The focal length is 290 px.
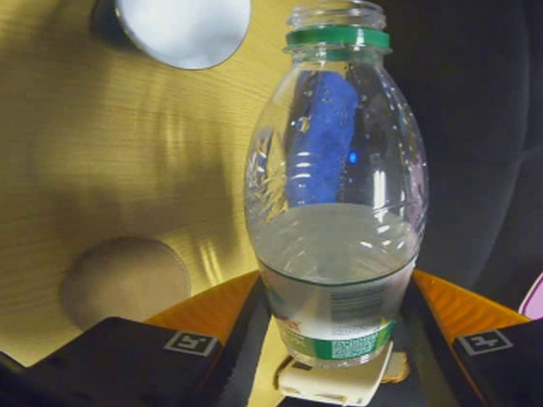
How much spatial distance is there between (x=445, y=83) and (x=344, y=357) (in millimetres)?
440

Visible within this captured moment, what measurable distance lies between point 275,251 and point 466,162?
1.258 feet

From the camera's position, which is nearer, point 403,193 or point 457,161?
point 403,193

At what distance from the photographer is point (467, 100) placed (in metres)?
0.333

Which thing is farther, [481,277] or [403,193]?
[481,277]

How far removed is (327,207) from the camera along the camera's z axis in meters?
0.090

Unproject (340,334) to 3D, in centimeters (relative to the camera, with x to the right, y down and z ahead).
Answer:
(2.7, 6.7, 11.4)

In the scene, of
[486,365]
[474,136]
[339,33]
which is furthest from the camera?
[474,136]

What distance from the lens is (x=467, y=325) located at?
0.078 metres

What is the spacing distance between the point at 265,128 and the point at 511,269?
1.453ft

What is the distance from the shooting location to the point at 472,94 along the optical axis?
0.325m

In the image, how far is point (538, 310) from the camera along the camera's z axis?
27.3cm

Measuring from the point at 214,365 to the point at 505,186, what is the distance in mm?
430

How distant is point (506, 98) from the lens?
0.943 feet

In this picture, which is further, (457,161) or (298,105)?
(457,161)

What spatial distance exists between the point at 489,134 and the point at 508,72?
123mm

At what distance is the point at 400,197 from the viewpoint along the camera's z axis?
88mm

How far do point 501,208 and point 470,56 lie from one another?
27.7cm

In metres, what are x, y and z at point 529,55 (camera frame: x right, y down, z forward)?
(0.372, -0.251, 0.240)

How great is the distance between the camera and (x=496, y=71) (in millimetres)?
289

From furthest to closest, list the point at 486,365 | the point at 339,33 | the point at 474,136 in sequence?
the point at 474,136 > the point at 339,33 > the point at 486,365

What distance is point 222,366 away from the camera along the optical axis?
0.247ft

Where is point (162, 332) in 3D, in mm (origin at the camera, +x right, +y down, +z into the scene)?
(-41, 51, 85)
